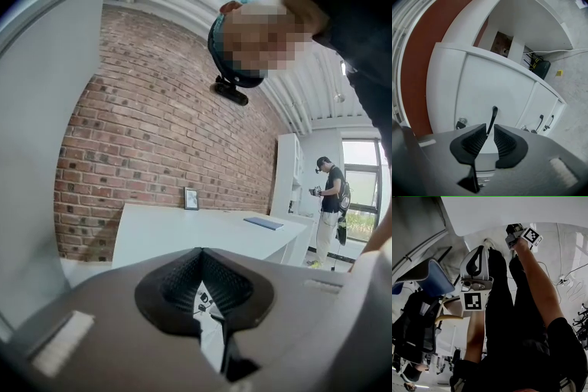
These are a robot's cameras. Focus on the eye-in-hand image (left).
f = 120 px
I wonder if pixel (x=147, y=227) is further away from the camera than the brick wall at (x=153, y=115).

no

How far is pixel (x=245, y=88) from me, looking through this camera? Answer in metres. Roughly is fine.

0.99m

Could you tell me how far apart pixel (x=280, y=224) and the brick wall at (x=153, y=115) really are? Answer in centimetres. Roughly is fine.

102cm

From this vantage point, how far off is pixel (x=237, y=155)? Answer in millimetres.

1028mm

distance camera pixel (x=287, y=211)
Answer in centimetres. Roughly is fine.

128cm

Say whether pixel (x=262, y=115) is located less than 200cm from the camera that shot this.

yes

